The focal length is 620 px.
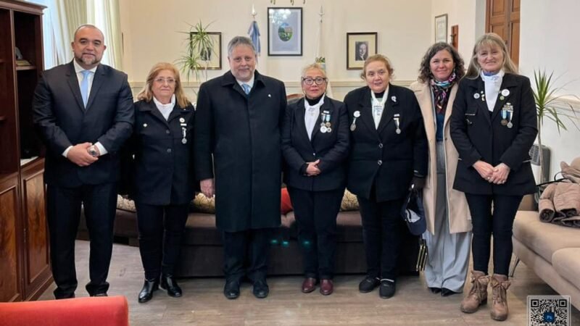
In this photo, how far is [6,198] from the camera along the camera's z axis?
10.8 feet

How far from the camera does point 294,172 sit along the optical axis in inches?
141

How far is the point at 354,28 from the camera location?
9.23 meters

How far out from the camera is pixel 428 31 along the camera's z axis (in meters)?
9.23

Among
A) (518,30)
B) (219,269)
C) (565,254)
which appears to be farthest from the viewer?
(518,30)

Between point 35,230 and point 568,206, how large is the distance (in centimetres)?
314

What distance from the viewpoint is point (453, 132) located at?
335 centimetres

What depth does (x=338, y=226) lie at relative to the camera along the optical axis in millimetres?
3975

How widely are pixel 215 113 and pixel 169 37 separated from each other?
5938 mm

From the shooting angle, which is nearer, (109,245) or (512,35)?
(109,245)

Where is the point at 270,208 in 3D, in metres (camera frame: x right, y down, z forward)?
(-0.11, 0.26, 3.61)

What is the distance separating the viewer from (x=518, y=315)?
3436 millimetres

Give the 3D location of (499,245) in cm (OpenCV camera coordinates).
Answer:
(113, 44, 335)

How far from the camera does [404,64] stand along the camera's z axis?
366 inches

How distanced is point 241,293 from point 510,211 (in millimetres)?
1635

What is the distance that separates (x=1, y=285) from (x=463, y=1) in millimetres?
6243

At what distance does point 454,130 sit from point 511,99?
0.33 m

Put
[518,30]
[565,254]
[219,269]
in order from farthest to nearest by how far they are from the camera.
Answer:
[518,30] → [219,269] → [565,254]

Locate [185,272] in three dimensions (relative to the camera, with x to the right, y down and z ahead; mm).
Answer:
(-675, 703, 3994)

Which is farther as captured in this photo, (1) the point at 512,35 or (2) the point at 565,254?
(1) the point at 512,35

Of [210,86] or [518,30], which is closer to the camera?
[210,86]

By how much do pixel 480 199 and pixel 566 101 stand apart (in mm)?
2227

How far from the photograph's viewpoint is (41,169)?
375 centimetres
